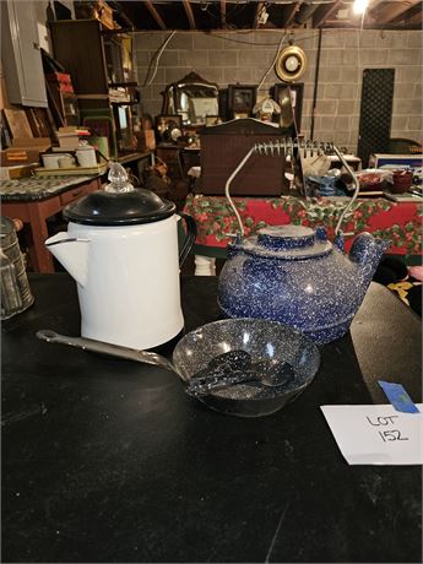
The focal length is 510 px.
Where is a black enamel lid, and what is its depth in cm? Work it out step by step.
Pixel: (119, 209)
Endpoints: (64, 211), (175, 206)
Size in pixels = √((175 − 64)² + (211 − 206)²) = 111 px
True size ≈ 14.6 cm
Depth = focal length × true size ÷ size in pixels = 510 × 14.6 ÷ 111 = 67.1 cm
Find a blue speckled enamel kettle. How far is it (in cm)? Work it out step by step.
Pixel: (299, 278)
Endpoints: (220, 280), (372, 276)
Size in pixels = √((372 − 220)² + (280 − 276)²) = 152 px
True size ≈ 21.3 cm
Depth = focal length × true size ÷ size in pixels = 510 × 21.3 ÷ 152 = 71.5 cm
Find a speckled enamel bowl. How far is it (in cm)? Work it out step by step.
Pixel: (259, 351)
Endpoints: (173, 354), (318, 368)
Size in pixels = √((318 − 173)² + (368 − 354)²) = 146 px
True size ≈ 19.2 cm
Depth = focal length × true size ÷ size in pixels = 510 × 19.2 ÷ 146 = 67.1 cm
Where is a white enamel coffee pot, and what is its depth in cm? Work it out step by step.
Pixel: (125, 266)
Endpoints: (109, 193), (144, 348)
Size in pixels = √((144 − 109)² + (348 − 193)²) = 159 px
True size ≈ 21.0 cm
Depth = focal length × true size ÷ size in pixels = 510 × 21.0 ÷ 159 = 67.4 cm
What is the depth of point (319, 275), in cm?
70.0
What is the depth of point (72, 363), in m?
0.710
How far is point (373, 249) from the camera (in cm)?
75.7
